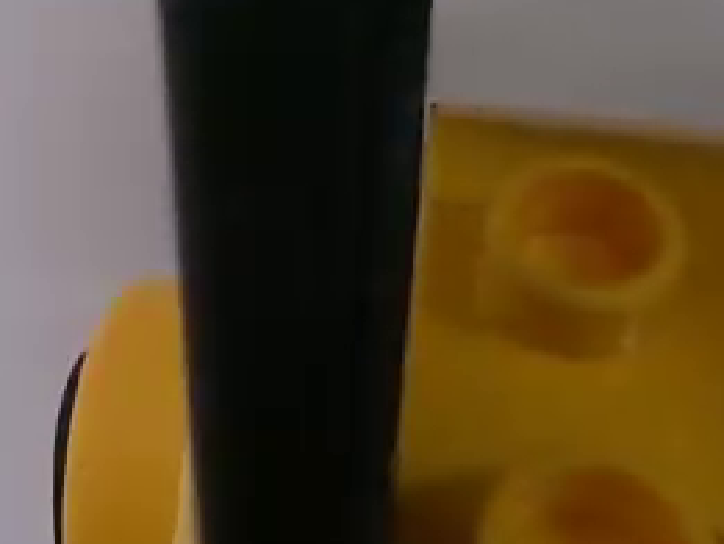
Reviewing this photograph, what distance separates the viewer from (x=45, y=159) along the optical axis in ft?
0.479

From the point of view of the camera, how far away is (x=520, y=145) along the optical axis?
64 mm

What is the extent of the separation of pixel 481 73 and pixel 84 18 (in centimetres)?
6.0

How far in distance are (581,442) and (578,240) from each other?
0.48 inches

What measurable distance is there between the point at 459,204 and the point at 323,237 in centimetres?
1.9

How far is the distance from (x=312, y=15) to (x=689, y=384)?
27 mm

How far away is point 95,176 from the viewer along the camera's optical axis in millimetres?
144

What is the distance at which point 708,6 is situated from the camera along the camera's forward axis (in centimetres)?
15.8

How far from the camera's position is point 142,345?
0.092 meters

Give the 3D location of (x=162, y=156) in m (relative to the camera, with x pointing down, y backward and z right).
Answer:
(-0.015, -0.145, -0.026)

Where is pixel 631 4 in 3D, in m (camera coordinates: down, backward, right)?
(-0.040, -0.159, 0.040)

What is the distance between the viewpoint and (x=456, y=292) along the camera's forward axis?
5.8 centimetres

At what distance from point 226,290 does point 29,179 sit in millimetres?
107

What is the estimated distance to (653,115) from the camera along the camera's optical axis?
0.146 m

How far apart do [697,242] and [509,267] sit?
11 millimetres

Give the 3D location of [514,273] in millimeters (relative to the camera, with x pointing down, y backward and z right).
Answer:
(0, -56, 8)

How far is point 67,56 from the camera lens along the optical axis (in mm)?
158

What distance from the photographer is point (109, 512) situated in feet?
0.284
